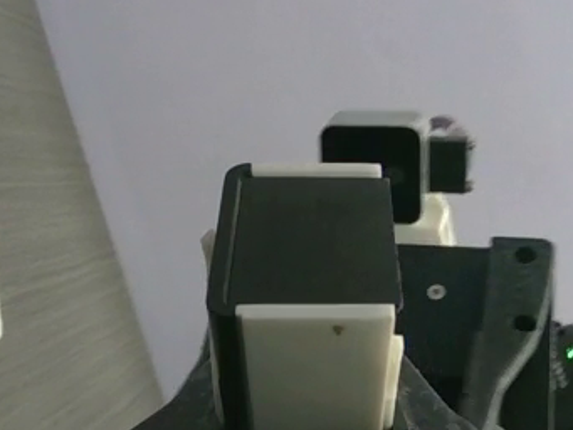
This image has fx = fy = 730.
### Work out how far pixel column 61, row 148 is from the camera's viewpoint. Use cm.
77.3 cm

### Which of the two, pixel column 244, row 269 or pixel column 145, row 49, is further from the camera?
pixel column 145, row 49

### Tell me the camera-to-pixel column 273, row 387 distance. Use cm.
9.1 cm

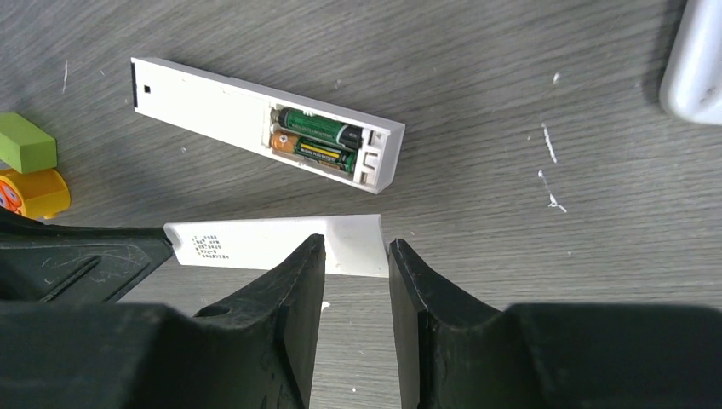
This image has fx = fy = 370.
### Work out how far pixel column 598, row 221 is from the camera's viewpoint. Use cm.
15.0 cm

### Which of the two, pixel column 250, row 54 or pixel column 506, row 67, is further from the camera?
pixel column 250, row 54

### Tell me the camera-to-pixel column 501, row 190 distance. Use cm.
16.2 cm

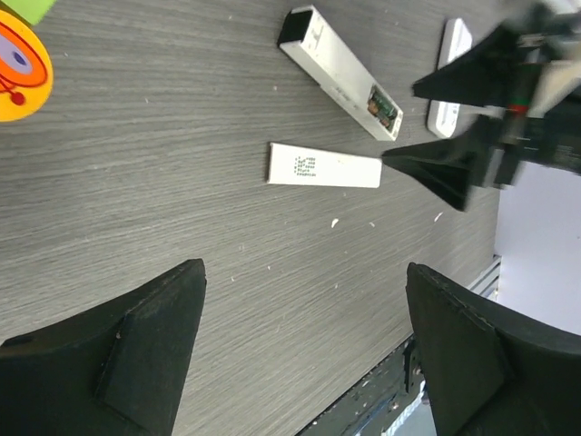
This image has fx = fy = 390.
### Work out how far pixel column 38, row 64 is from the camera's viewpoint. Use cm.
15.1 cm

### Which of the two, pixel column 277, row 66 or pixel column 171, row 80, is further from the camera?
pixel column 277, row 66

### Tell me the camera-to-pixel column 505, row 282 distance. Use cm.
78.8 cm

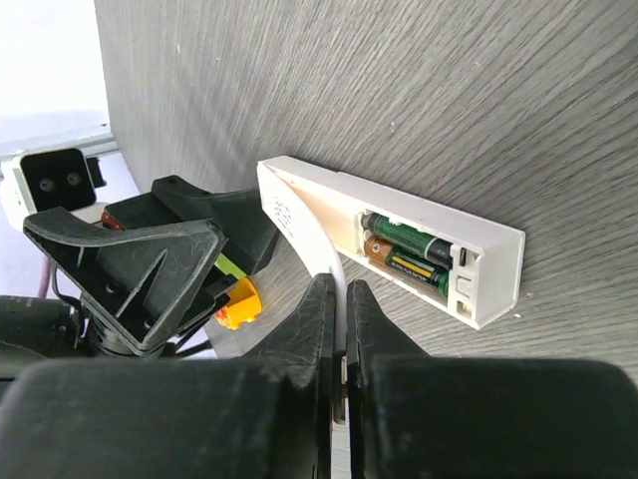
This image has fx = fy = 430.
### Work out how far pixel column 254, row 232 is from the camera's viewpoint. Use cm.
28.5 cm

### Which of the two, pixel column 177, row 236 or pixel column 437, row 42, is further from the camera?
pixel column 177, row 236

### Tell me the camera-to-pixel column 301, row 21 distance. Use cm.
19.7 cm

